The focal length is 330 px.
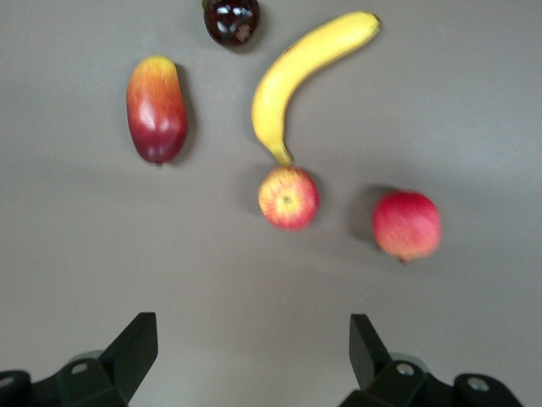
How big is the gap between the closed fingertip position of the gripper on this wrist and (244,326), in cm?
33.7

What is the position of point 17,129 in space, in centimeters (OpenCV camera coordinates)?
(-33.9, -10.3, 43.0)

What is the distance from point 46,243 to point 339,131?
0.438 meters

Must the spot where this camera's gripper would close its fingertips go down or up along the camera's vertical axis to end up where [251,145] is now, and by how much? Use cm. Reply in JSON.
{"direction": "up", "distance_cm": 14.0}

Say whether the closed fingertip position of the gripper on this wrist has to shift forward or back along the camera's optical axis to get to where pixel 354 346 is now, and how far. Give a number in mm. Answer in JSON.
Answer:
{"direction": "back", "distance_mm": 21}

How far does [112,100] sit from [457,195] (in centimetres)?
45.5

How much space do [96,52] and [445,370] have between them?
63.9 centimetres

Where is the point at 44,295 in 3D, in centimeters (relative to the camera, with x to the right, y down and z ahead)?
(-34.5, 13.3, 48.9)

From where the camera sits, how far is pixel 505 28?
0.367 meters

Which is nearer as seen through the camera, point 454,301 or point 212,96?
point 212,96

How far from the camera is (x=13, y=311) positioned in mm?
499

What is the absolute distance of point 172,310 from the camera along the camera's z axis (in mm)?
482

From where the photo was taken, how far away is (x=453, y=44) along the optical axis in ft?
1.228

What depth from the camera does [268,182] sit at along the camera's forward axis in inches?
14.57

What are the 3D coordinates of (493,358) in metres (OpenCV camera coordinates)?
(0.314, 0.216, 0.465)

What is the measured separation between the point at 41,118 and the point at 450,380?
0.677 m

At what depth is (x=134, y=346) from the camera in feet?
0.415

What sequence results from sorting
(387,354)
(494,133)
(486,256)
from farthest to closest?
(486,256)
(494,133)
(387,354)

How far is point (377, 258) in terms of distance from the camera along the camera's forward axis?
44.2cm

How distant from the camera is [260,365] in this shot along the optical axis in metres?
0.495

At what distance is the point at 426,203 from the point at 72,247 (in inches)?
18.64

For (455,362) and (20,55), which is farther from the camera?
(455,362)

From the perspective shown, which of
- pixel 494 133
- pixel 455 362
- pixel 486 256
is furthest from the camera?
pixel 455 362

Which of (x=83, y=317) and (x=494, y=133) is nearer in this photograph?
(x=494, y=133)

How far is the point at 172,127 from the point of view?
1.224 ft

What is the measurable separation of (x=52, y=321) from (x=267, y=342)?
13.07 inches

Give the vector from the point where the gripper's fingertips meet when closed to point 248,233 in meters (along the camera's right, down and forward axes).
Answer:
(-0.024, -0.026, 0.281)
